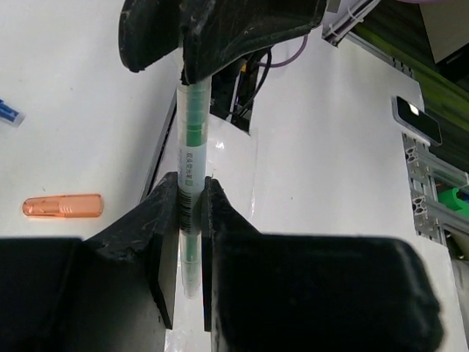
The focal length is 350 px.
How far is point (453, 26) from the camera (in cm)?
315.6
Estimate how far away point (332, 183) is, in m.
0.61
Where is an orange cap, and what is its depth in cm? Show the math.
Pixel: (72, 205)
Edges: (22, 208), (102, 205)
Apparent size = √((102 − 22)² + (208 − 205)²) = 80 px
Physical size ≈ 8.6 cm
Depth = focal length × physical size / apparent size = 350 × 8.6 / 80 = 37.6 cm
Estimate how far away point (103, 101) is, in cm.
48.3
